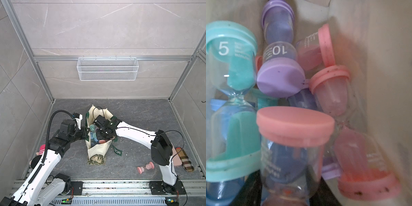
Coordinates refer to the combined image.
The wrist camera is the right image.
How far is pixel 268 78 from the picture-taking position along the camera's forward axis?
0.10m

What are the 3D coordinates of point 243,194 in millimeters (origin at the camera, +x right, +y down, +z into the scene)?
(-38, 50, 61)

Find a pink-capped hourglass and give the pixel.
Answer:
(294,128)

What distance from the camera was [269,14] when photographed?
0.12 m

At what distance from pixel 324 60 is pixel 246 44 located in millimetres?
71

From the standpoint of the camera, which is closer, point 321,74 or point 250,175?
point 250,175

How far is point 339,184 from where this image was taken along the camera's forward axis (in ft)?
0.31

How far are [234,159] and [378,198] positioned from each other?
0.10m

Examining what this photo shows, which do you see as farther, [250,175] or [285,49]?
[285,49]

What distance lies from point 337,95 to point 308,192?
0.251 ft

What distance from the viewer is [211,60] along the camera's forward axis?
8.0cm

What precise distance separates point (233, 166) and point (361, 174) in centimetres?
9.1

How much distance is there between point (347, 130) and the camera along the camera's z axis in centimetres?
11.0

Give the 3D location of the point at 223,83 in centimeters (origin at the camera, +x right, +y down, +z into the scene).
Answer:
(-6.9, -1.5, 8.2)

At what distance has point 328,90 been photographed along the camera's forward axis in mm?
115

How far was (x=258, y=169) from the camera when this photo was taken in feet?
0.27

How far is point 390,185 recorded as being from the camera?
8.6 centimetres
